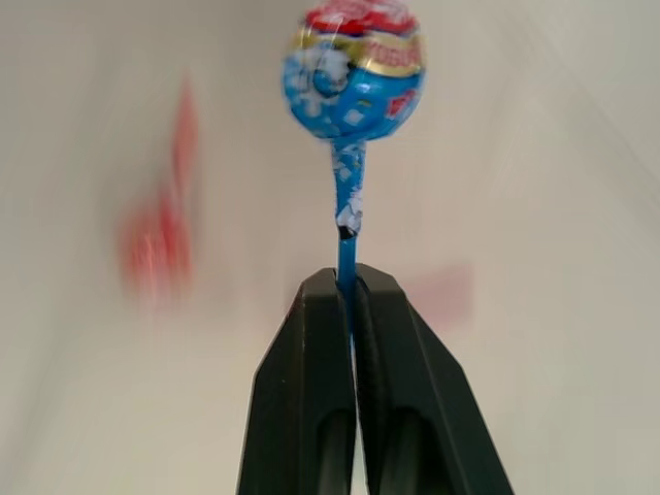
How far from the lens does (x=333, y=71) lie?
86mm

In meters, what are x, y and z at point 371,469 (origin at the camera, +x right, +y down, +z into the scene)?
(0.008, 0.037, 0.067)

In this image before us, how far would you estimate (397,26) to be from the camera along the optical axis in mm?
89

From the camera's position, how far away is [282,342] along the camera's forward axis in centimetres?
7.0

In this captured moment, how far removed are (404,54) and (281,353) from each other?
6.8 cm

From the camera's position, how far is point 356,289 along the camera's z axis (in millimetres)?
84

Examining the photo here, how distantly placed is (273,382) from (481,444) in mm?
32

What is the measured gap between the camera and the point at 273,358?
0.068 meters

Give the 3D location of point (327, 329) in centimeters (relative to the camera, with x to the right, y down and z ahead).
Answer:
(0.0, 1.4, 6.9)

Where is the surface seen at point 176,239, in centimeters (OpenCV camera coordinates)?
(-5.9, -0.3, 16.1)

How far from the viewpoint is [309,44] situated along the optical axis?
0.290 feet

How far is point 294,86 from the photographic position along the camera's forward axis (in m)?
0.091

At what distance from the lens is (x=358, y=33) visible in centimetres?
8.7

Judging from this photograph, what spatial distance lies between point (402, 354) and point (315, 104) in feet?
0.183

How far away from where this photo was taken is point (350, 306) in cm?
8.5
